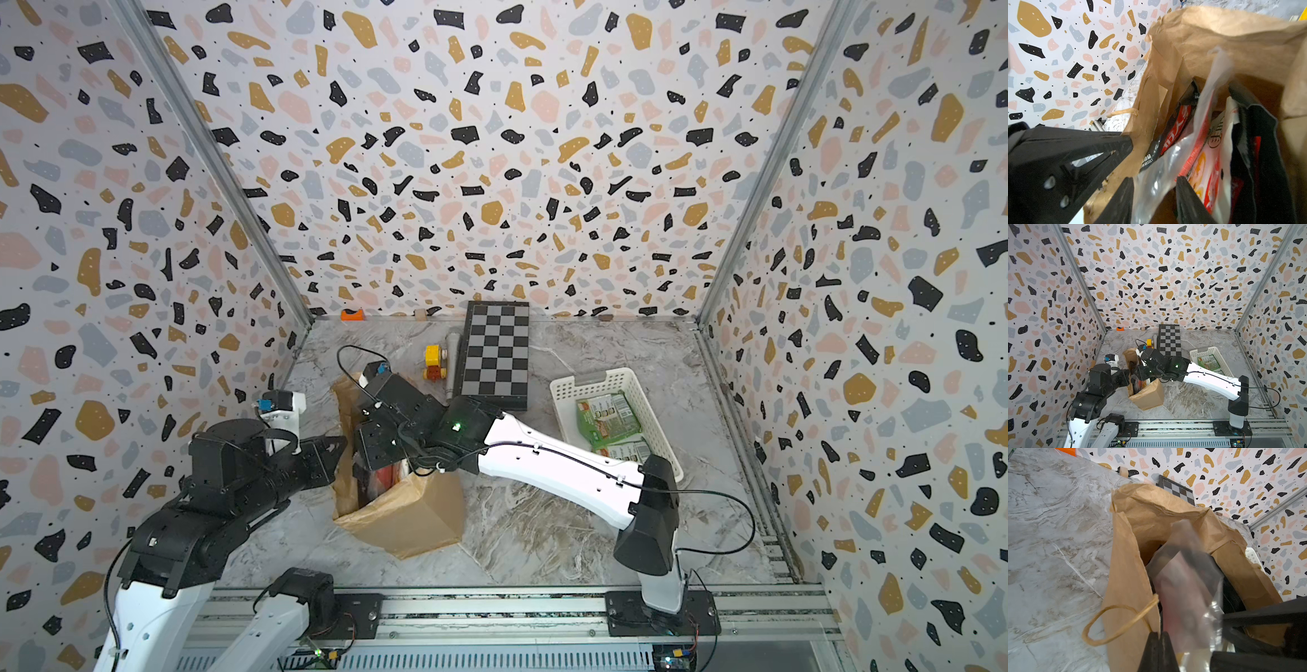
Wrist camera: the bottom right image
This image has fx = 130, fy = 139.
Q1. point <1011, 477> vs point <1265, 538>, which is further away
A1. point <1265, 538>

Q2. depth of point <1089, 622>
Round it.
A2. 29cm

Q3. What's the range from the camera to point <1093, 610>? Round it.
A3. 31cm

Q4. Estimate, in the real 3D scene, the distance from point <1278, 522> to point <1252, 497>. Round it.
A4. 23cm

